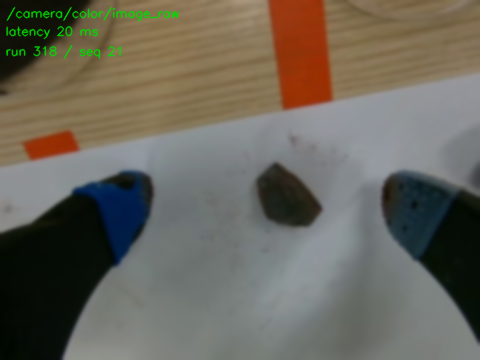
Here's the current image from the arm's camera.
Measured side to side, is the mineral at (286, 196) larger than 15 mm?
Yes.
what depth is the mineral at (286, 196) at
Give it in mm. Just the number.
108
